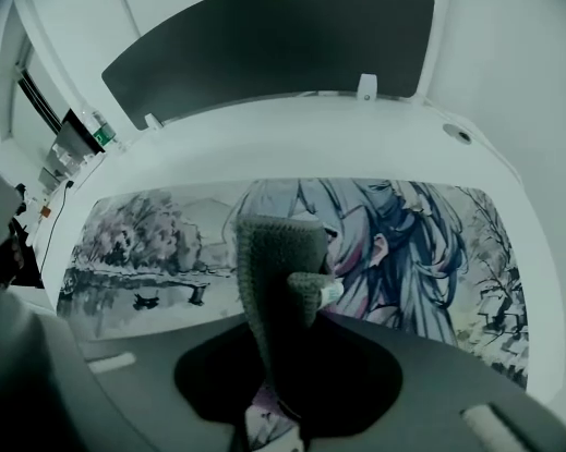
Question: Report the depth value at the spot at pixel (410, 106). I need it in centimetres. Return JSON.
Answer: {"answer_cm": 26.4}

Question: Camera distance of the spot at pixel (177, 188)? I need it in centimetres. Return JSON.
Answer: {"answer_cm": 22.9}

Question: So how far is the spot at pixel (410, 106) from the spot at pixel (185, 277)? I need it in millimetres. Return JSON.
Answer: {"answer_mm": 518}

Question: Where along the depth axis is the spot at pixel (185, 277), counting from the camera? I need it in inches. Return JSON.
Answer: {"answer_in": 6.1}

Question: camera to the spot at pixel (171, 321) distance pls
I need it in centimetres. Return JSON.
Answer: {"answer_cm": 13.3}

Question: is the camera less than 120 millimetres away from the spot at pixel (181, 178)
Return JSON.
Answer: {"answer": false}

